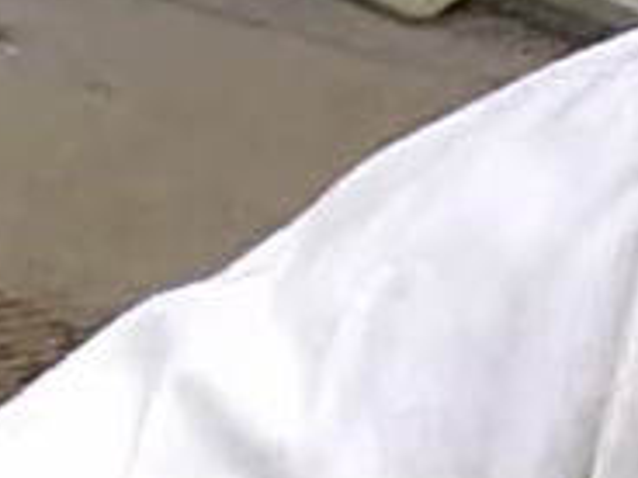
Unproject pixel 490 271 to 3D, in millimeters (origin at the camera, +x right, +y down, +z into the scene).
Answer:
(21, 4, 261)

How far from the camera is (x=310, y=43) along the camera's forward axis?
1703mm

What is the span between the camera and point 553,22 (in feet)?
5.966

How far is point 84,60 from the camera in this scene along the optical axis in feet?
5.422

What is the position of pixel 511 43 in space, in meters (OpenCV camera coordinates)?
(0.164, -0.168, 1.784)

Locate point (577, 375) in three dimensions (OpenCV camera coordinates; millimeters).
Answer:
(30, 16, 249)

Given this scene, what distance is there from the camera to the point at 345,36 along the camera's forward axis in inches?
68.15

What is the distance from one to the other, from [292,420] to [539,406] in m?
0.035

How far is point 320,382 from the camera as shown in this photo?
26.7 centimetres

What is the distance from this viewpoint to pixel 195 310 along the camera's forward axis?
1.011 feet

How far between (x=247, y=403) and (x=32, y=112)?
1.336m

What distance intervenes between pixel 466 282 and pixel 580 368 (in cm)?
2.1

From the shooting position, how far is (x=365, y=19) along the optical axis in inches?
68.68

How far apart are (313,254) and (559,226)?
0.144 feet

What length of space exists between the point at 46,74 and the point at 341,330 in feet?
4.588

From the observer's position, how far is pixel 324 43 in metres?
1.727

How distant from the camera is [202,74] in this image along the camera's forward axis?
1.676 m
